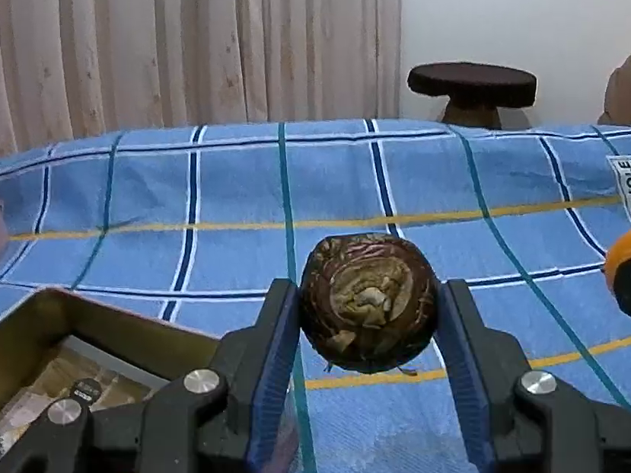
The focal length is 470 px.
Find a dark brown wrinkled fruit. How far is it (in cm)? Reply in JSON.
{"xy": [366, 288], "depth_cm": 11.3}
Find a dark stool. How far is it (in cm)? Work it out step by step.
Position in the image: (476, 89)
Edges: (409, 87), (533, 101)
Size in pixels = sqrt((533 - 409)^2 + (101 - 87)^2) = 125 px
Actual size: about 58.2 cm
Distance from the camera = focal length * actual size / size in pixels = 470 * 58.2 / 125 = 218.8 cm
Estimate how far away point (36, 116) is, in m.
0.85
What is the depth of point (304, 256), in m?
0.32
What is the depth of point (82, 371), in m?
0.20
